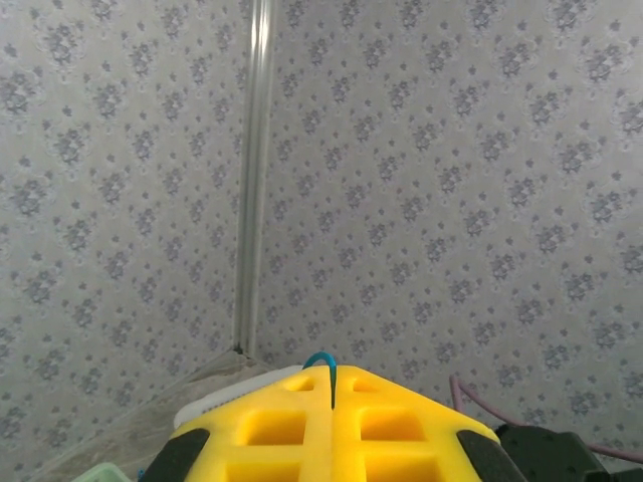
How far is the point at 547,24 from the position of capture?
56.3cm

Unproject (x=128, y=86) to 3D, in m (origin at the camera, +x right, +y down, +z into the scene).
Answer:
(-0.300, -0.235, 0.592)

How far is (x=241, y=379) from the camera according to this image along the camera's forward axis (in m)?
0.857

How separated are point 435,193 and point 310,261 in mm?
309

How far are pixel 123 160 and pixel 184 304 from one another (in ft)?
1.063

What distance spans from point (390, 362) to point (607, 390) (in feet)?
1.223

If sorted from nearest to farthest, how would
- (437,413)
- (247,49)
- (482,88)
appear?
(437,413)
(482,88)
(247,49)

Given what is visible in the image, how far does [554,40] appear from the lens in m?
0.563

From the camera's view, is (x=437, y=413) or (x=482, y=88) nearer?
(x=437, y=413)

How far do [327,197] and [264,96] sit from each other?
0.246 m

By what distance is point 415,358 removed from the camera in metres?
0.789

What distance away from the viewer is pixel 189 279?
0.803 meters

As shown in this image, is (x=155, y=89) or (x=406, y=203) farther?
(x=406, y=203)

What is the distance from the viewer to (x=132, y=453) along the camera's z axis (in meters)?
0.651

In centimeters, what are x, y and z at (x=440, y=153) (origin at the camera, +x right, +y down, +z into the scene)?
(19.7, -15.3, 67.8)

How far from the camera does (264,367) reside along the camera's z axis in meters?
0.932

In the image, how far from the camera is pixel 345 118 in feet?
2.463
